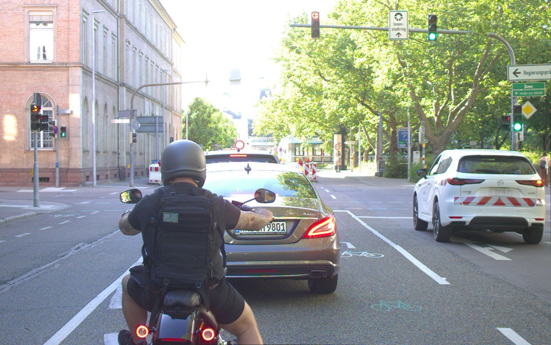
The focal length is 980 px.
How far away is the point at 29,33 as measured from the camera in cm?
4832

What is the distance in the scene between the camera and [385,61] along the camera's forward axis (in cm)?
6075

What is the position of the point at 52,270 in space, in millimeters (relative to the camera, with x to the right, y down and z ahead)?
(-3075, 1396, 13682)

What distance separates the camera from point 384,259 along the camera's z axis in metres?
14.5

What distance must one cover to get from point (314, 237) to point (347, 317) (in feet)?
2.92

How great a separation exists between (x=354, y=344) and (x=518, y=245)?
9764mm

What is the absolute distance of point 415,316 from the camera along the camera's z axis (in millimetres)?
9349

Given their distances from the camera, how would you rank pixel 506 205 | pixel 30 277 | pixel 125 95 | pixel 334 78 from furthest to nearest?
pixel 334 78, pixel 125 95, pixel 506 205, pixel 30 277

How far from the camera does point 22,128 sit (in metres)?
48.4

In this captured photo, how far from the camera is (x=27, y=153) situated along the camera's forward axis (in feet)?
159

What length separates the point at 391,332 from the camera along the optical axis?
853 centimetres

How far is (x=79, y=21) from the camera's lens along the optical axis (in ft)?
158

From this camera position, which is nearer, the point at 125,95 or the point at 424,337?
the point at 424,337

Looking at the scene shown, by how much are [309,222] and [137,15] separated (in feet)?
181

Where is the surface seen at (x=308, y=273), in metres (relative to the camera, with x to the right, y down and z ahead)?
(0.34, 1.01, 9.61)

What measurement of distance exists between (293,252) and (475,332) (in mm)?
1982

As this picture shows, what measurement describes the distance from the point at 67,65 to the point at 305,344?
42038 millimetres

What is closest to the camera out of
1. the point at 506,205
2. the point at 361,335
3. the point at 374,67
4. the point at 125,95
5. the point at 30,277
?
the point at 361,335

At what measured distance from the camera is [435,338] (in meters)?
8.34

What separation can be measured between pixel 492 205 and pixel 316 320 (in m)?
7.97

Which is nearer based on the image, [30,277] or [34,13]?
[30,277]

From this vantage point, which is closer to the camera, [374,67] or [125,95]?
[125,95]

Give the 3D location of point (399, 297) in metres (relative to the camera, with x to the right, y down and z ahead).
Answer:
(1.36, 1.38, 10.62)
